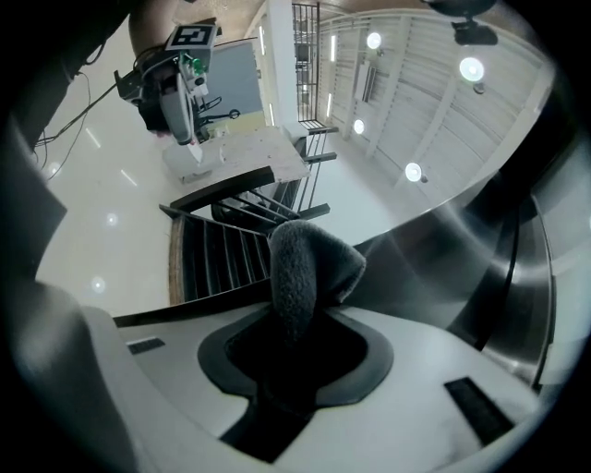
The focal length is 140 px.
Query: Find out if the spot at column 174, row 204 is farther than 80 cm from the camera
Yes or no?
Result: yes
Query: Relative to the spot at column 188, row 241, how far back does the spot at column 260, row 193 sit, in cm? Roughly is fine.
Result: about 42 cm
Query: Along the viewing direction, how far away is the spot at column 212, row 187, in cm? Roughly is fine.
Result: about 141 cm
Query: quick check: the spot at column 167, row 233 or the spot at column 393, row 215 closer to cam?
Result: the spot at column 167, row 233
Query: Estimate the true distance between the spot at column 167, row 233 and the spot at column 174, row 204. I need it in cm. Roughly is fine.
Result: about 37 cm
Query: Q: distance between the spot at column 260, row 193 and the spot at column 188, row 241, in cm? Roughly is fine.
Result: about 104 cm
Query: Can you tell if the spot at column 279, row 164 is more than 270 cm away from the camera? Yes or no?
Result: no
Query: Next, the distance between the spot at column 393, row 215 and the spot at column 279, row 164. I need it in cm. Roughly is fine.
Result: about 324 cm
